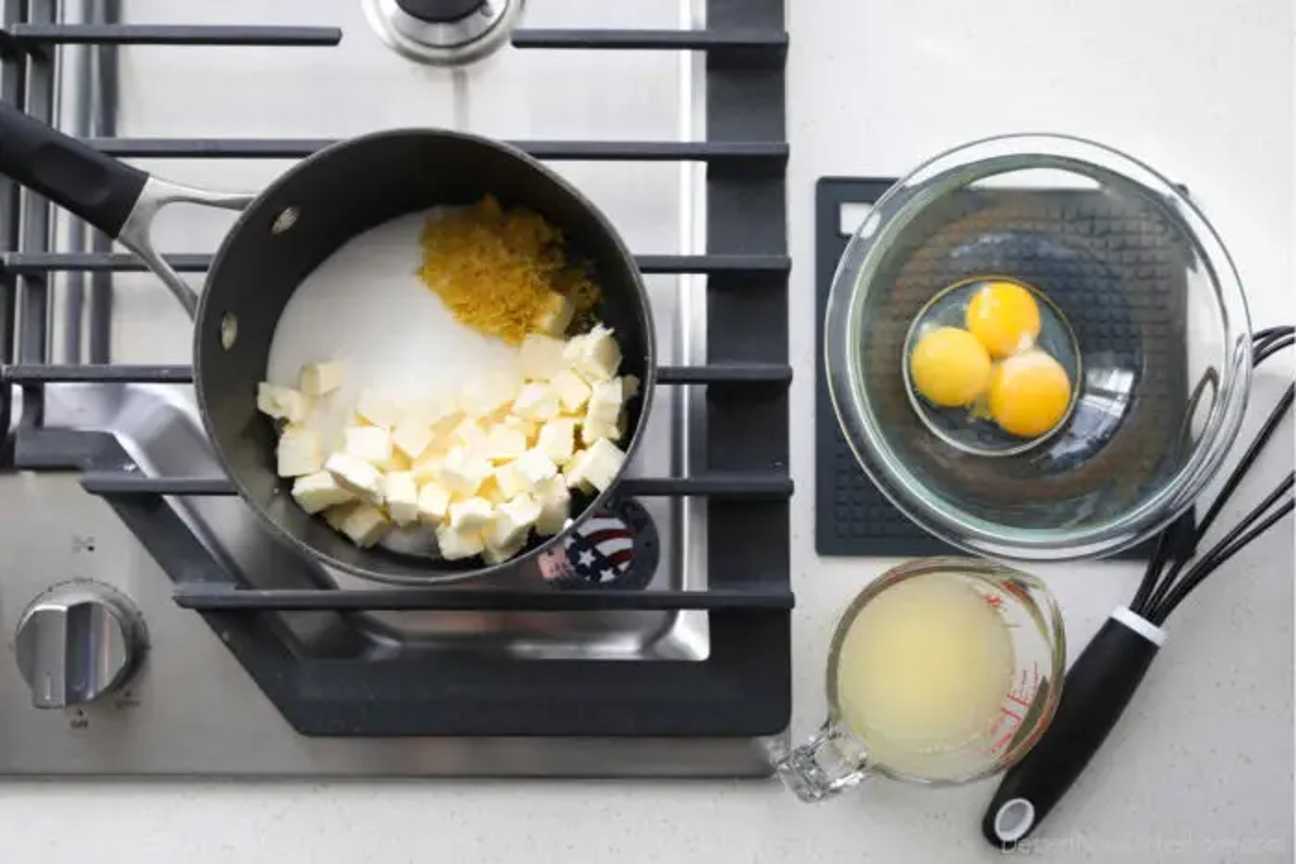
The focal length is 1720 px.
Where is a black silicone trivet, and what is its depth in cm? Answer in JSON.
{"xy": [1096, 322], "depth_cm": 77.3}
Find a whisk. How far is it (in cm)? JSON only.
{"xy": [1134, 637], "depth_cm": 75.7}
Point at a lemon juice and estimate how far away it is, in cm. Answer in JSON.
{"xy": [924, 672], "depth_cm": 74.1}
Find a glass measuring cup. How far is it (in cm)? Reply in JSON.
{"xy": [935, 679], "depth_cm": 74.0}
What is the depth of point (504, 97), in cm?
77.8
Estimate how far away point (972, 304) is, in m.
0.77
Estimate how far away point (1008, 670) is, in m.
0.74
